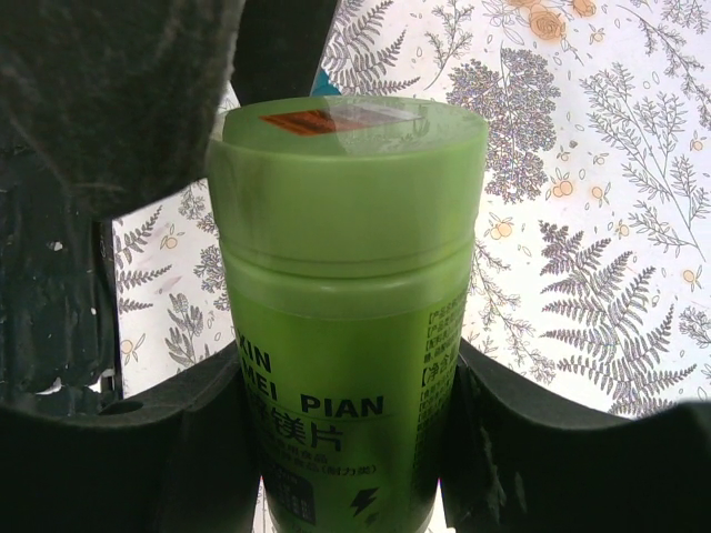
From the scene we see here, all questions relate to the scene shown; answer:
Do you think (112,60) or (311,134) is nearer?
(112,60)

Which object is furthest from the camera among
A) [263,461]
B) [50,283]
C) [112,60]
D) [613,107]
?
[613,107]

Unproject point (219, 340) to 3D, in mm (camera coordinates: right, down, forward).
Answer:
(-88, 45, 282)

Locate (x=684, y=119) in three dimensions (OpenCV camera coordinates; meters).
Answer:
(0.260, -0.120, 0.341)

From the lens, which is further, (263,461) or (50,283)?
(50,283)

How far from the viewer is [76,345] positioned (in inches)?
10.98

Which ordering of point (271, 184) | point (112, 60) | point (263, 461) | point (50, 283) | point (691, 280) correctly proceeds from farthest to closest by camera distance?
1. point (691, 280)
2. point (50, 283)
3. point (263, 461)
4. point (271, 184)
5. point (112, 60)

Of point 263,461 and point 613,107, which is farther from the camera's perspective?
point 613,107

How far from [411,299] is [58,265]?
302 millimetres

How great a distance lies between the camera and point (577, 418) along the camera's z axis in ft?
0.22

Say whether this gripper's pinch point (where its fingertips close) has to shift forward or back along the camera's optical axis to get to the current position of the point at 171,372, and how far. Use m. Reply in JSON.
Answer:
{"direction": "forward", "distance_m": 0.127}

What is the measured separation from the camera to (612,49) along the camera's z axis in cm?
35.0

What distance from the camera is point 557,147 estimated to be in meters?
0.33

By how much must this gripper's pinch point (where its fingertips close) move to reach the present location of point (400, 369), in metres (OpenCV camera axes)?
(0.009, -0.002, -0.073)

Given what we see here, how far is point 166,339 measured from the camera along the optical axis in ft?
0.92

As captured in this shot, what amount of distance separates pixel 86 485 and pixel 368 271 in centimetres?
4.4

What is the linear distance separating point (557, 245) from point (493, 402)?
265 mm

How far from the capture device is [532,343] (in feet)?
0.97

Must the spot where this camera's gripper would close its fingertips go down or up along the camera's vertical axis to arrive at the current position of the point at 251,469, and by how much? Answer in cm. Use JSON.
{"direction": "down", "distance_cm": 3.1}

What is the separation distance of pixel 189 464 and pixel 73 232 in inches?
11.18

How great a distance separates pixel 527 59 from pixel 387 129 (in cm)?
33.6

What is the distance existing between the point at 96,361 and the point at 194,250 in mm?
94

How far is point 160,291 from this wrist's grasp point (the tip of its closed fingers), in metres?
0.19

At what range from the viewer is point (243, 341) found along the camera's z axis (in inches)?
3.35

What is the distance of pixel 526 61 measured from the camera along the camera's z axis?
0.34 m

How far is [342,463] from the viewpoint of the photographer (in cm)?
8.4

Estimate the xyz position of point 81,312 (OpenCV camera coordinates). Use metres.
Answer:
(-0.180, 0.027, 0.283)
